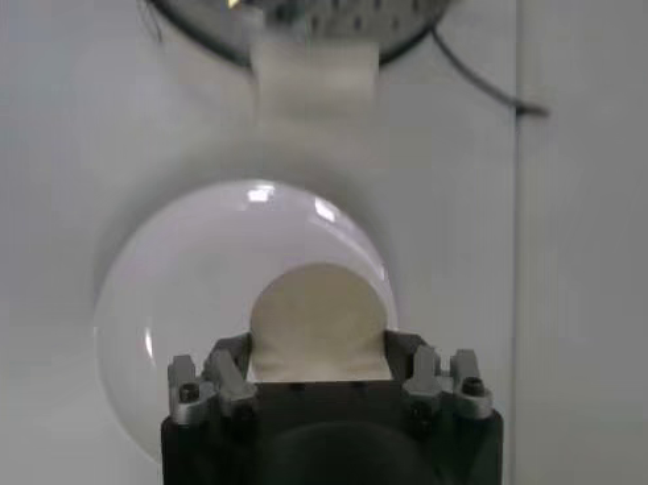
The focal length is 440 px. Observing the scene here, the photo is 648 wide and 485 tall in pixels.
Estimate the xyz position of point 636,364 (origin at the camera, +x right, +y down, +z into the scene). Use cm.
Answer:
(41.9, 16.4, 59.0)

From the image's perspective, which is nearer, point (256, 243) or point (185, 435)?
point (185, 435)

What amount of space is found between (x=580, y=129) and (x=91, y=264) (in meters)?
0.606

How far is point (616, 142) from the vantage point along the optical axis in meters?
0.581

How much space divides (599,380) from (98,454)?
61.3cm

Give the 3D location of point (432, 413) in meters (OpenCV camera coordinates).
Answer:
(0.038, 0.061, 0.154)

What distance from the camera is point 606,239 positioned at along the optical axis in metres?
0.577

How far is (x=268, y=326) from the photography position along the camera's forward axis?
0.759ft

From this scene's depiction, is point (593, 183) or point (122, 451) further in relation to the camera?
point (593, 183)

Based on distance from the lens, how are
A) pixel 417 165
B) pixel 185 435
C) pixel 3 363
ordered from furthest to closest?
1. pixel 417 165
2. pixel 3 363
3. pixel 185 435

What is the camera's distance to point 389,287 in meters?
0.483

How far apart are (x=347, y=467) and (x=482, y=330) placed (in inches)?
17.98

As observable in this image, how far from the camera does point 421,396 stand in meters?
0.154

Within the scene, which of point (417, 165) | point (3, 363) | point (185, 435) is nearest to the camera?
point (185, 435)

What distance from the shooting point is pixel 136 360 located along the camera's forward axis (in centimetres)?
43.2

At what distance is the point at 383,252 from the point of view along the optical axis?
0.509 metres

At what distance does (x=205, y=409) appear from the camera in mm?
147

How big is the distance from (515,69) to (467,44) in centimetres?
7.0

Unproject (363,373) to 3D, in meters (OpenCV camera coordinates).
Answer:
(0.021, 0.069, 0.229)

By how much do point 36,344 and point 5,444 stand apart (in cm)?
10.2

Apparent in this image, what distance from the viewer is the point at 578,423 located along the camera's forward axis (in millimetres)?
568

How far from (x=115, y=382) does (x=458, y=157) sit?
17.96 inches

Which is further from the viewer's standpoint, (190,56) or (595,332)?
(595,332)
